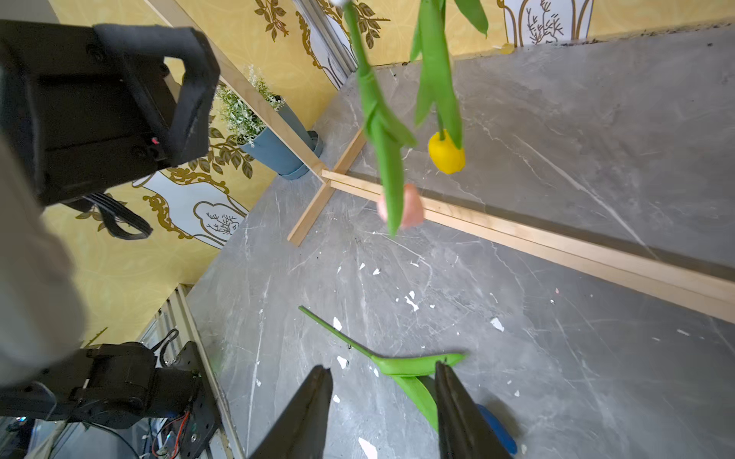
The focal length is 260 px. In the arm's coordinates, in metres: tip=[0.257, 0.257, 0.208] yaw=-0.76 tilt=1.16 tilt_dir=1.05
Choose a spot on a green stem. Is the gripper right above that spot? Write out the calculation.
Green stem: at (317, 319)
Going straight down, the gripper lands at: (483, 412)
Offset right in the image ≈ -0.208 m
Offset up in the image ≈ 0.111 m
Image right, in the arm's axes = (cos(yaw), sin(yaw)) = (cos(-0.76), sin(-0.76)) = (0.725, -0.689)
Image up, in the arm's axes = (-sin(yaw), cos(yaw)) = (0.689, 0.725)
Move = offset right × image right + offset up × image up = -0.208 × (0.725, -0.689) + 0.111 × (0.689, 0.725) = (-0.074, 0.224) m
New position = tip + move = (0.257, 0.257) + (-0.074, 0.224) = (0.183, 0.481) m
Length of the move = √((-0.074)² + 0.224²) = 0.236 m
Lined up (within 0.02 m)? 0.236 ≥ 0.02, so no
